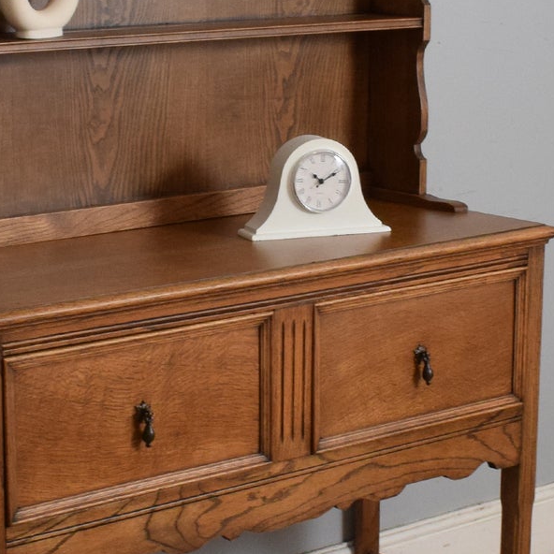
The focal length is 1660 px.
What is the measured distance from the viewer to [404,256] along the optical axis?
9.22 ft

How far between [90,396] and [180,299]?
20 centimetres

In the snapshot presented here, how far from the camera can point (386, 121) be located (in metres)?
3.30

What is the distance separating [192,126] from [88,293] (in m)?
0.68

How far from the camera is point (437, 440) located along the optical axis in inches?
117

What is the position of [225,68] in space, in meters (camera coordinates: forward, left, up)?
(3.09, 0.10, 0.39)

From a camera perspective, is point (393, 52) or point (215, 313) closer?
point (215, 313)

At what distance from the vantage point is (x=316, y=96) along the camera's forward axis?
3245mm

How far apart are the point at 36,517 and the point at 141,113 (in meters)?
0.85

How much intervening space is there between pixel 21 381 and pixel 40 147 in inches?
23.3

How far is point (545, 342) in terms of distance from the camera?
149 inches

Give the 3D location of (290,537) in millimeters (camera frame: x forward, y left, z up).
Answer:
(3373, -27, -528)

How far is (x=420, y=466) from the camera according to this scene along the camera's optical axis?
296 centimetres

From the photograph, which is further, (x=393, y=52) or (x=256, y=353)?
(x=393, y=52)

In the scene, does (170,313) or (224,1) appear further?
(224,1)

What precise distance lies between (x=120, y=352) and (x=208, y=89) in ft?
2.42

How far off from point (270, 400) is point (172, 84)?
2.16ft

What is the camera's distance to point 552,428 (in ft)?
12.6

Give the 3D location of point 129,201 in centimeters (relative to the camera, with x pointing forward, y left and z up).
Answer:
(299, 27, 14)

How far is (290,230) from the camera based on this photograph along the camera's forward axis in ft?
9.47

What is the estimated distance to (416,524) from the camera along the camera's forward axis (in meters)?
3.59
